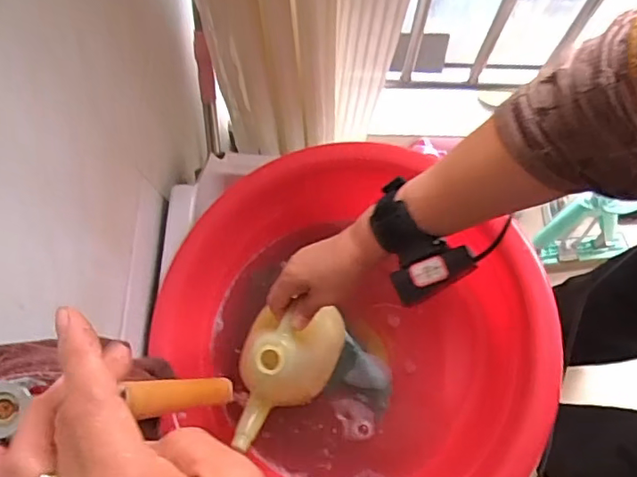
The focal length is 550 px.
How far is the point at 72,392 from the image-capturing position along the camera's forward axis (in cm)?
20.3

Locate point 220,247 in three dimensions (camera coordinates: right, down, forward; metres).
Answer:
(-0.130, 0.012, 0.728)

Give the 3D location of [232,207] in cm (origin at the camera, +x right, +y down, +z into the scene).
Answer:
(-11.0, -3.9, 70.0)

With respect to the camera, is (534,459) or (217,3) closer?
(534,459)

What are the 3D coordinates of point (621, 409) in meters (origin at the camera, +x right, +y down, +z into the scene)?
(0.481, 0.272, 0.870)

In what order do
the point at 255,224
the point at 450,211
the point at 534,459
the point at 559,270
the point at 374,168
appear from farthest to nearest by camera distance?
the point at 559,270, the point at 255,224, the point at 374,168, the point at 534,459, the point at 450,211

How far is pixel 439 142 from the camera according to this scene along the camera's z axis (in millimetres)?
1088

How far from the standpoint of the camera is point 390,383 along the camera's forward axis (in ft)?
2.304

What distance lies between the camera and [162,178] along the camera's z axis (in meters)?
0.728

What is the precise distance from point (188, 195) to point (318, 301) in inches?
11.73

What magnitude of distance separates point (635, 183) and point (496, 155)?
0.089 m

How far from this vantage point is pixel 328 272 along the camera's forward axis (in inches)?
18.80

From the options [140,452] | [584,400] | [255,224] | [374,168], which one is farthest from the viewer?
[584,400]

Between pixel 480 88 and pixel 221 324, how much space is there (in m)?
0.656

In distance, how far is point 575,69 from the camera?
333 millimetres

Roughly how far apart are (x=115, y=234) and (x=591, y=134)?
47.0 centimetres

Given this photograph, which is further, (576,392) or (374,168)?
(576,392)

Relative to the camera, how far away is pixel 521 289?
0.555 meters

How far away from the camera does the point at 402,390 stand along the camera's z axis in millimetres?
699

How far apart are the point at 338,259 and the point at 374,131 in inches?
26.17

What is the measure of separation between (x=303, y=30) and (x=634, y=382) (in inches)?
28.17

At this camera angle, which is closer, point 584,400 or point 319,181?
point 319,181

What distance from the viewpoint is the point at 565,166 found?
1.187ft
